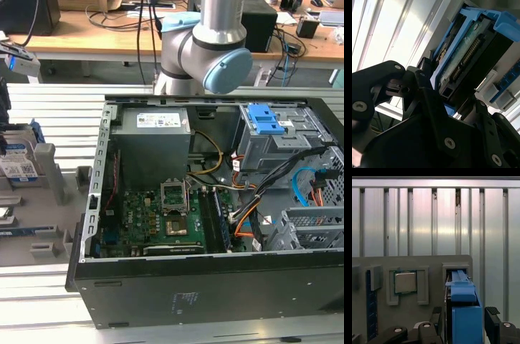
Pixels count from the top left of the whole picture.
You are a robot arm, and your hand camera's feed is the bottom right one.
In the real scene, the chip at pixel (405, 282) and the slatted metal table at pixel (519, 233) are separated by 20.3cm, point to point.
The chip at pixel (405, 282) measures 3.2cm across.
